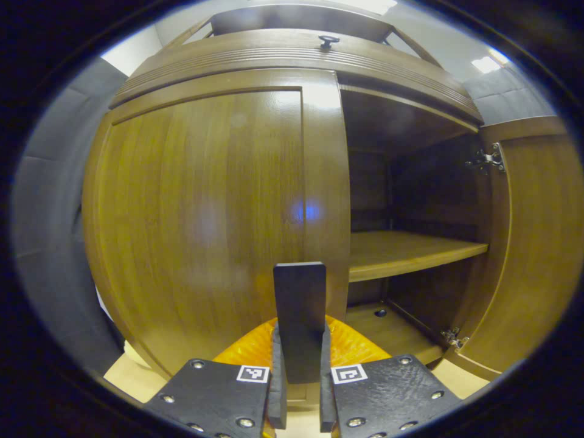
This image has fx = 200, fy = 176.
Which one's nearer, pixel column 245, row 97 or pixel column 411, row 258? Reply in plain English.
It's pixel column 245, row 97.

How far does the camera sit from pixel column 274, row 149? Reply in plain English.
Its depth is about 17.0 cm.

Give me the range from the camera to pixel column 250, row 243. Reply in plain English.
I'd estimate 17.3 cm.

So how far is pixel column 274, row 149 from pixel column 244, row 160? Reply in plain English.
Close to 3.0 cm.

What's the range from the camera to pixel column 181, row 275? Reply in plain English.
Somewhere near 16.9 cm.

